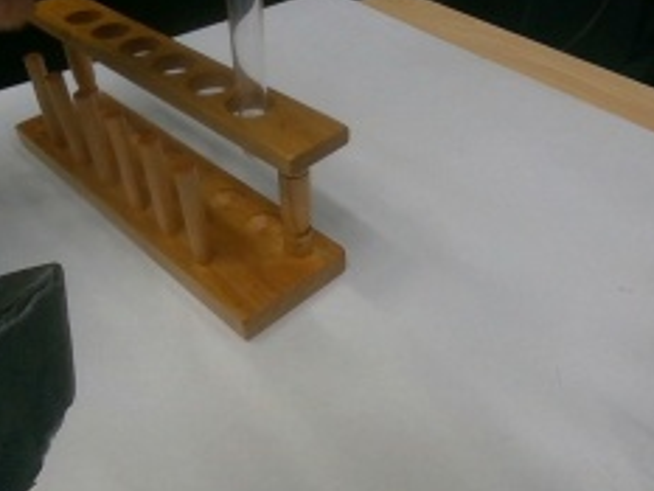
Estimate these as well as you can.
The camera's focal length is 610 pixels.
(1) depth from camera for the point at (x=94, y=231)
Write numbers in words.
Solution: Thirteen inches.
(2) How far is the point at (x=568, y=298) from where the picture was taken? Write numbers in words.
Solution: Twelve inches.
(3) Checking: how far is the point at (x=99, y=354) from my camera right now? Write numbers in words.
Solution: Eleven inches.
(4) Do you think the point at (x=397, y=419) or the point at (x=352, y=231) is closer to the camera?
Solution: The point at (x=397, y=419).
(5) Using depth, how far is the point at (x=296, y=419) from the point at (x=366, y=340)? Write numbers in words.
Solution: Two inches.
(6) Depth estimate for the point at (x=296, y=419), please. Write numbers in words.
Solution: Ten inches.
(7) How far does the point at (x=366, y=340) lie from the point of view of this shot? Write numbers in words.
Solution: Eleven inches.
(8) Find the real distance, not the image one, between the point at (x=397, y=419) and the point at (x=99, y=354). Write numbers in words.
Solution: Five inches.
